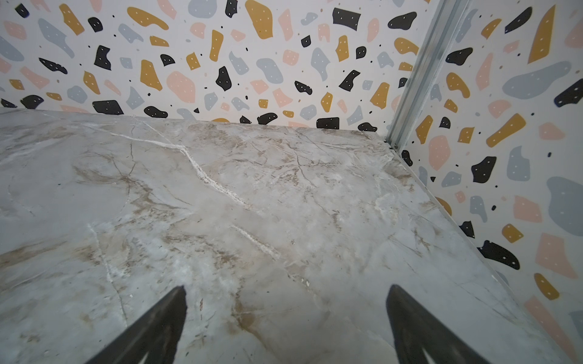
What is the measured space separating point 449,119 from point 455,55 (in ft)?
0.351

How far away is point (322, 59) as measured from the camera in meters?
0.416

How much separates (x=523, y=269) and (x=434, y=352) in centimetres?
32.8

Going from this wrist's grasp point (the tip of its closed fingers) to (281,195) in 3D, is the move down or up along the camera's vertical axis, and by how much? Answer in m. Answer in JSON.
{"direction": "up", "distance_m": 0.029}

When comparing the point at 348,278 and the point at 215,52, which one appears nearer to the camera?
the point at 348,278

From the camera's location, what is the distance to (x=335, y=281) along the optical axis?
20.5cm

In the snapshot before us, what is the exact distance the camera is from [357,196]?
306 millimetres

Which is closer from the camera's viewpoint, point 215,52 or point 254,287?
point 254,287

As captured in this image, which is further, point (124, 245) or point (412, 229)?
point (412, 229)

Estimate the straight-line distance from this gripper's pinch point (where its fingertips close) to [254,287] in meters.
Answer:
0.113

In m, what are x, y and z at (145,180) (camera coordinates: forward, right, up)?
(0.290, -0.201, -0.001)

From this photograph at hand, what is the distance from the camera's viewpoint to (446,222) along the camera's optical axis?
0.928 feet

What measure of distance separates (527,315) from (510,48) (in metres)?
0.320

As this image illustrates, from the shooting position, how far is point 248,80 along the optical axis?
17.01 inches

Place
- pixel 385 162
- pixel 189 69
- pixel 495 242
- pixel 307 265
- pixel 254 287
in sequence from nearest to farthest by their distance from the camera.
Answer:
pixel 254 287 < pixel 307 265 < pixel 495 242 < pixel 385 162 < pixel 189 69

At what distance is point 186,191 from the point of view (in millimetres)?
281

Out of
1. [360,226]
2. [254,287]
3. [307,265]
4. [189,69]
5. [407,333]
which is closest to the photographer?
[407,333]

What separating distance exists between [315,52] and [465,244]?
15.25 inches

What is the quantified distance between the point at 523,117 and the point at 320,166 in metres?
0.275

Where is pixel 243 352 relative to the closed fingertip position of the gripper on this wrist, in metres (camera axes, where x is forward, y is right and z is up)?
(0.063, -0.033, -0.074)

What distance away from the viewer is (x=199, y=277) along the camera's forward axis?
0.197 metres

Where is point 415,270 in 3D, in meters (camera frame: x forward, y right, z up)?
(0.223, 0.140, -0.093)

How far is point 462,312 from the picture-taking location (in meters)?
0.194

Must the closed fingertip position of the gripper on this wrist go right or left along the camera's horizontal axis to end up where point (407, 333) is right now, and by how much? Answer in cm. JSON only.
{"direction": "right", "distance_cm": 4.8}

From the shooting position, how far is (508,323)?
0.191 m

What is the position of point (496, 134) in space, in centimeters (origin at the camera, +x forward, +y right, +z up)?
(30.2, 30.9, 6.3)

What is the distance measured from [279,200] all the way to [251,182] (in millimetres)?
54
